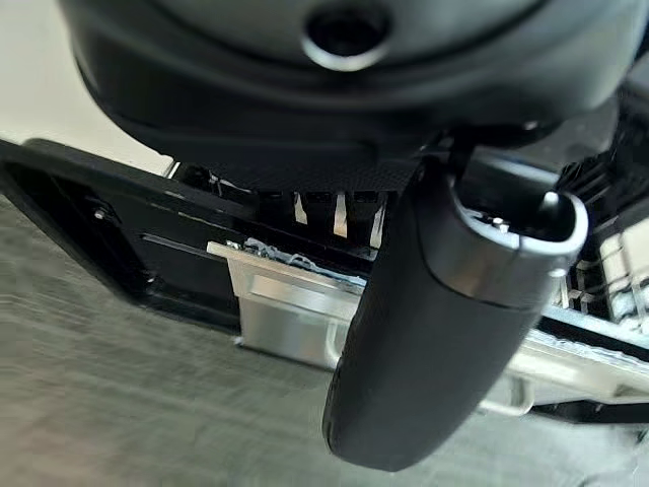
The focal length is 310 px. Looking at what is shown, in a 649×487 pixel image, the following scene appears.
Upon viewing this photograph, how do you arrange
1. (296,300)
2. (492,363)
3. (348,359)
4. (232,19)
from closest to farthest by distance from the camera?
(232,19), (492,363), (348,359), (296,300)

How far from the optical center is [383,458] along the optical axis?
0.336 feet

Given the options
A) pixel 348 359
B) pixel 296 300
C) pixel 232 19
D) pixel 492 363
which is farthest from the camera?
pixel 296 300

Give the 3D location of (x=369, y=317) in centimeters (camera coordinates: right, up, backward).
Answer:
(0.7, -1.4, -7.2)

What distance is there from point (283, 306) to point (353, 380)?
0.257 ft

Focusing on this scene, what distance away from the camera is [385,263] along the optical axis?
0.211 ft

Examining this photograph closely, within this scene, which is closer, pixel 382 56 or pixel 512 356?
pixel 382 56

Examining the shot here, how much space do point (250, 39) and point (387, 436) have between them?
0.328ft

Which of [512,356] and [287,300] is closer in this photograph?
[512,356]

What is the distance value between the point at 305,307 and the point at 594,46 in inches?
5.20

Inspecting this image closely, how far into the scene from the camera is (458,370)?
0.065 m

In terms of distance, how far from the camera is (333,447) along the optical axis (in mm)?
108

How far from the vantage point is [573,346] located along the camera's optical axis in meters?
0.153

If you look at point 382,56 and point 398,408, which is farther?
point 398,408

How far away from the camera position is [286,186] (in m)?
0.077

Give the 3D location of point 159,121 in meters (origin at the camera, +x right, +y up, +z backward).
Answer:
(-0.032, 0.024, -0.054)

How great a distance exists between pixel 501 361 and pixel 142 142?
3.35 inches

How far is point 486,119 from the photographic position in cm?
4.8

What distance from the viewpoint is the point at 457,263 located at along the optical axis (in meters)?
0.051

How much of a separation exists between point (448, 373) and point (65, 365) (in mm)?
549

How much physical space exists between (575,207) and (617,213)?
0.402 metres

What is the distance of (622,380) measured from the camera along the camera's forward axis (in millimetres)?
169

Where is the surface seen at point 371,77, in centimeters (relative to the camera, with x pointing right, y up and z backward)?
(0.4, 2.5, -4.4)
